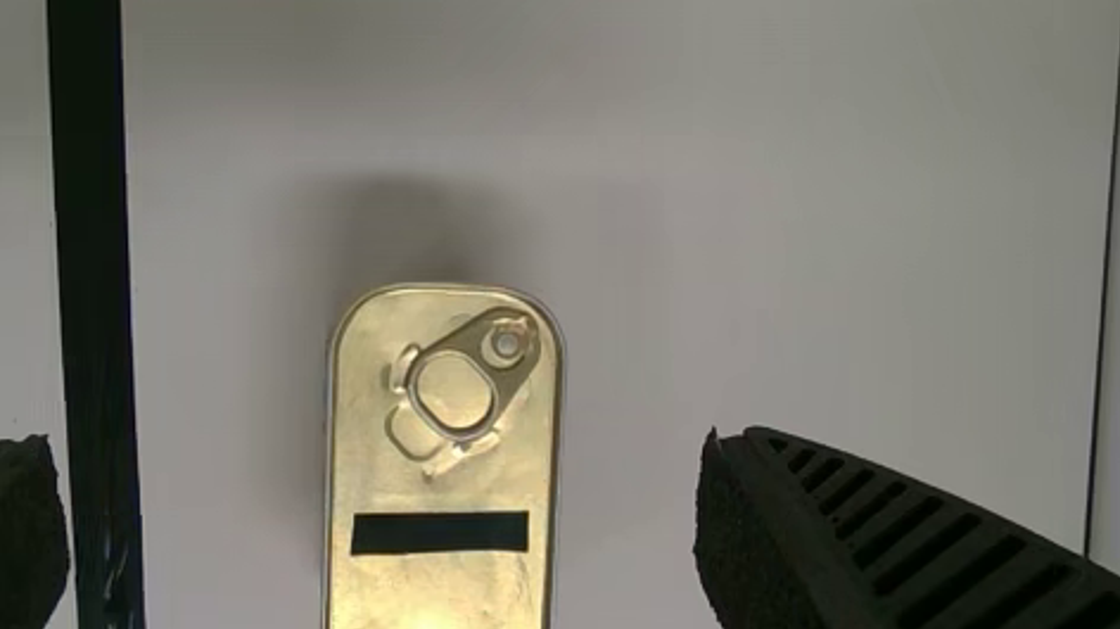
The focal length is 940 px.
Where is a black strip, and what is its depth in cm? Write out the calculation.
Location: (380, 532)
Edge pixels: (354, 534), (527, 531)
Size in the image = √((527 − 354)² + (534 − 531)²) = 173 px
Actual size ≈ 4.2 cm
Depth = focal length × actual size / size in the image = 940 × 4.2 / 173 = 22.8 cm
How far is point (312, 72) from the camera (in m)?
0.25
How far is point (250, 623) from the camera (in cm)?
26.3
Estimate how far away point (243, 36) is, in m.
0.25
